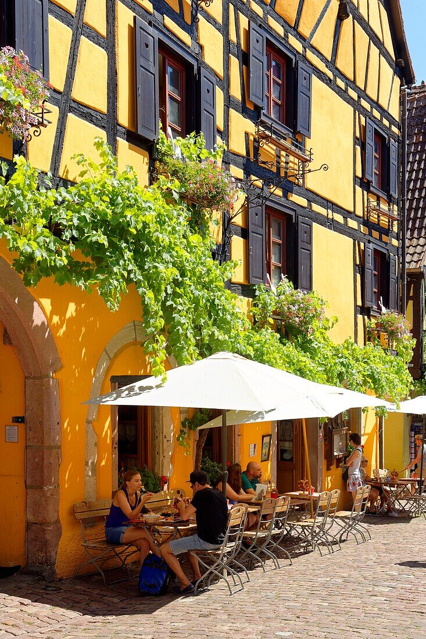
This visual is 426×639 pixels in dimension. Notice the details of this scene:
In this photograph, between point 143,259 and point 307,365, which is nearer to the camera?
point 143,259

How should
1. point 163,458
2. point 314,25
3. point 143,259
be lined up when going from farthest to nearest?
point 314,25, point 163,458, point 143,259

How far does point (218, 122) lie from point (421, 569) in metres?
6.29

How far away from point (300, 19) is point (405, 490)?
8.31 metres

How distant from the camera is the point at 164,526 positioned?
753cm

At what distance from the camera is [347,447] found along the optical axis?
15656 millimetres

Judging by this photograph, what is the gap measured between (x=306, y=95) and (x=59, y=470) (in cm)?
842

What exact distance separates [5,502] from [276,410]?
9.31ft

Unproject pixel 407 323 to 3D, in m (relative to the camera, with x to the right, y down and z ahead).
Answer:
(4.02, 0.09, 16.70)

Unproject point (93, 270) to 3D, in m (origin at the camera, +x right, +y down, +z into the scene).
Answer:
(-1.12, -0.46, 7.60)

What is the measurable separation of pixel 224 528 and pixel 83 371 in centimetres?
217

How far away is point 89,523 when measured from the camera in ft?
26.2

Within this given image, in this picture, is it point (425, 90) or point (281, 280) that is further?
point (425, 90)

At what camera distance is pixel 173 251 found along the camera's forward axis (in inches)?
337

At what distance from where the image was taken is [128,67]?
9.05 meters

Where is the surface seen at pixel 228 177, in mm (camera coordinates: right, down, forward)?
(186, -1749, 9922)

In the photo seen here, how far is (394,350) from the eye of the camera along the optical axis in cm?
1702

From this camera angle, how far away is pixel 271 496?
9.84 m

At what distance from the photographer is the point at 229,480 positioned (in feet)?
30.7

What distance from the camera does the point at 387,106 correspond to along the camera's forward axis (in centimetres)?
1816

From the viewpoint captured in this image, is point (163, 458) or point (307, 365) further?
point (307, 365)

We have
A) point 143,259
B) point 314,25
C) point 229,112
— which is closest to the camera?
point 143,259

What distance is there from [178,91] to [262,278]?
3.03 m
